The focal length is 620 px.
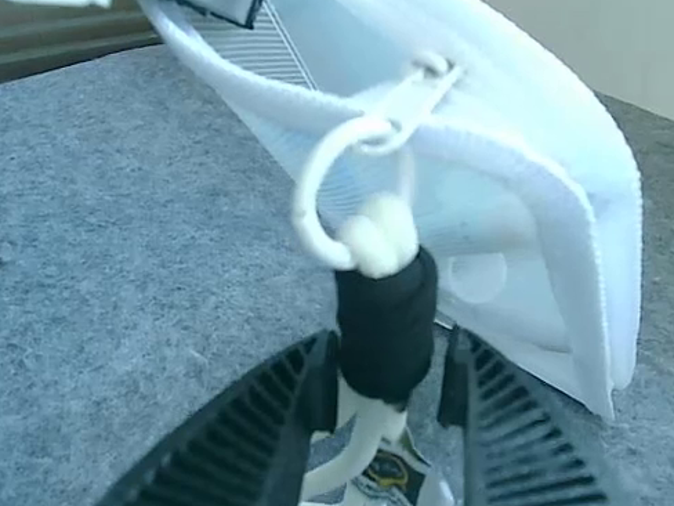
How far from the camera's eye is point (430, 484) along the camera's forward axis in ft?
0.46

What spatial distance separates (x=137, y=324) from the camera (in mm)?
297

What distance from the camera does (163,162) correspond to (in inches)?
15.87

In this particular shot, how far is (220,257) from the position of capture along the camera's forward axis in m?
0.33

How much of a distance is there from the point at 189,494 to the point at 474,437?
0.04 meters

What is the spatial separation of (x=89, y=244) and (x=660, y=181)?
0.33 m

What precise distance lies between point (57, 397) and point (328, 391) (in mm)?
183

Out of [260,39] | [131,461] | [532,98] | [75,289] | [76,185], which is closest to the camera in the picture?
[532,98]

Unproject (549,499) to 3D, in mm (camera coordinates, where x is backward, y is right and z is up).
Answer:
(-84, 29, -34)

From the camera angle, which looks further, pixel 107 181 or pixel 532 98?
pixel 107 181

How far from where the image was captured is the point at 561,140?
10.6 centimetres

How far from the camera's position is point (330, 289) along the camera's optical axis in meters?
0.31

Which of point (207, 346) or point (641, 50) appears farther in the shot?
point (641, 50)

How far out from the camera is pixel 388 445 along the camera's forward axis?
13.9 cm

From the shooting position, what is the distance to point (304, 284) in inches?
12.35

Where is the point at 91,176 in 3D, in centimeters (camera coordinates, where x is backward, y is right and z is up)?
(-39.5, -15.0, 4.7)

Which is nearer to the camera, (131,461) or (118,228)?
(131,461)

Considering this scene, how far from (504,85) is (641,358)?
8.01 inches

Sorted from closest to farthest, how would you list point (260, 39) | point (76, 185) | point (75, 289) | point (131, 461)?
point (260, 39)
point (131, 461)
point (75, 289)
point (76, 185)

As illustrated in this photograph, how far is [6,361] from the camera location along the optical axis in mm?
284

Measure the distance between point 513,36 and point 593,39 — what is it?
439 millimetres

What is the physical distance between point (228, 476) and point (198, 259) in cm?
24.7

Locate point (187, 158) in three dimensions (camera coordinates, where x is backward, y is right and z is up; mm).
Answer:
(-406, -96, 61)
